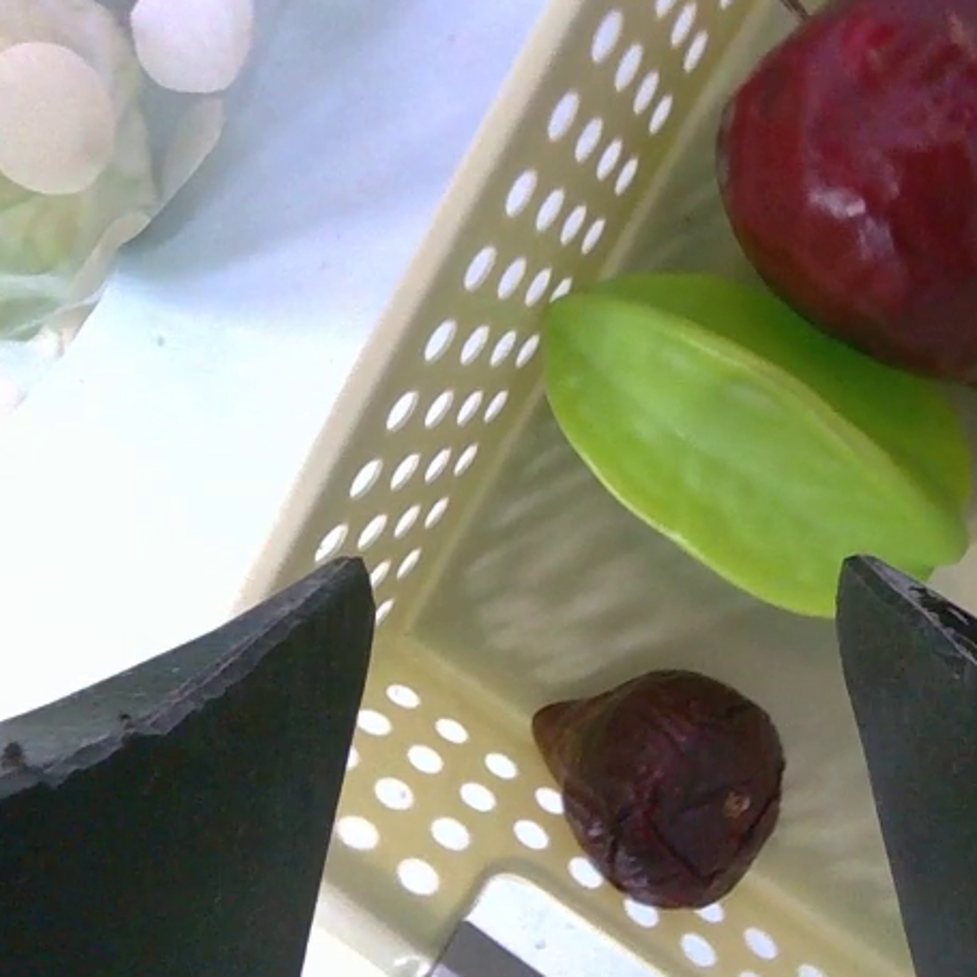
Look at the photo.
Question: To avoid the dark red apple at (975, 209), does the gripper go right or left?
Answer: left

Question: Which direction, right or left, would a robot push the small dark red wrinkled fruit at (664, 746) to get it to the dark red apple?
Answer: right

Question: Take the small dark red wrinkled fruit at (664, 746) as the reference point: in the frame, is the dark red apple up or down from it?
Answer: up

